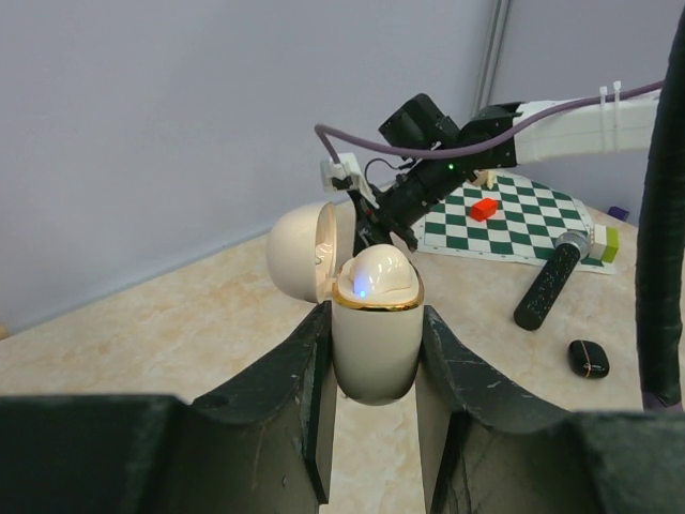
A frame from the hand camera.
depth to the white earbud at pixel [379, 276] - 11 centimetres.
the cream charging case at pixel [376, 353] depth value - 11 centimetres.
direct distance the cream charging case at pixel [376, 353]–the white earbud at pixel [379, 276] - 2 centimetres.
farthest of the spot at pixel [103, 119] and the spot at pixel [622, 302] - The spot at pixel [622, 302].
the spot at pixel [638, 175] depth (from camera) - 86 centimetres.
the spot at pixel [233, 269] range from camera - 70 centimetres.
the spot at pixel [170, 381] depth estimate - 54 centimetres.
